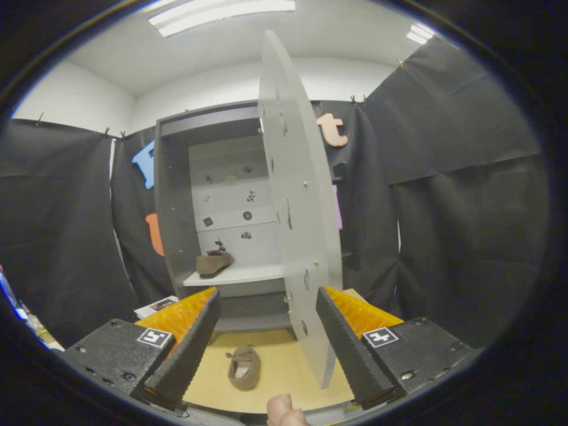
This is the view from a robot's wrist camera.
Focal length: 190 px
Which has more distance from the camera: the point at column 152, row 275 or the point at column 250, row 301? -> the point at column 152, row 275
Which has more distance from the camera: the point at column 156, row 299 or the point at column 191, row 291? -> the point at column 156, row 299
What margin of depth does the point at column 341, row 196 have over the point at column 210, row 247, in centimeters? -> 26.8 centimeters
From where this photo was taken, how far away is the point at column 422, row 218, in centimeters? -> 82.4 centimeters
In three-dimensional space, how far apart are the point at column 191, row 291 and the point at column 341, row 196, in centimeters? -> 92.1 centimeters
